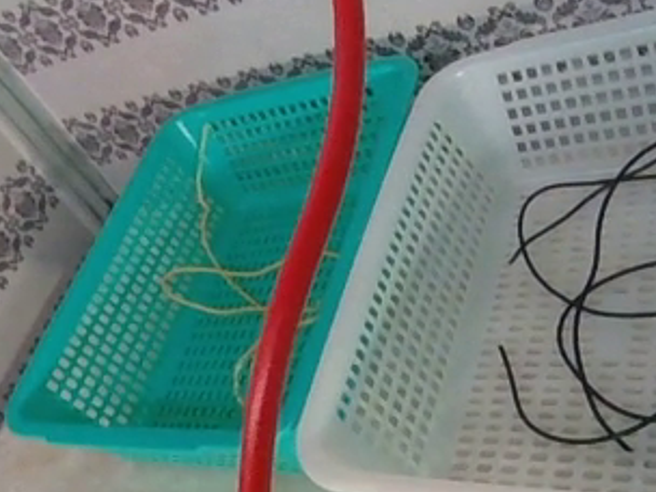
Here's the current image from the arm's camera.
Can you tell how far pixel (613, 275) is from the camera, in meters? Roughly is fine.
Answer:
0.57 m.
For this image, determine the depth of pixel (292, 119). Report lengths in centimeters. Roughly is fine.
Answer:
75 cm.
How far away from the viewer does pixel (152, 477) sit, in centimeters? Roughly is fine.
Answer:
64 cm.
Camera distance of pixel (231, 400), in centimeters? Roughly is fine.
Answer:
66 cm.
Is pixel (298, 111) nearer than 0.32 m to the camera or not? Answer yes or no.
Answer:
No.
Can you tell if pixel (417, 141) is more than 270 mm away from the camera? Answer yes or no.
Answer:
Yes.
